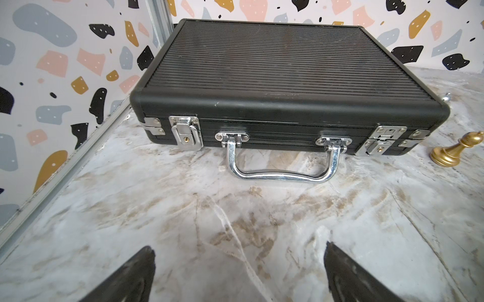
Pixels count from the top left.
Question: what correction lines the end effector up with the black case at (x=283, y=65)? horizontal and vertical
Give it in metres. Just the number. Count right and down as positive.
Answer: [0.050, -0.088]

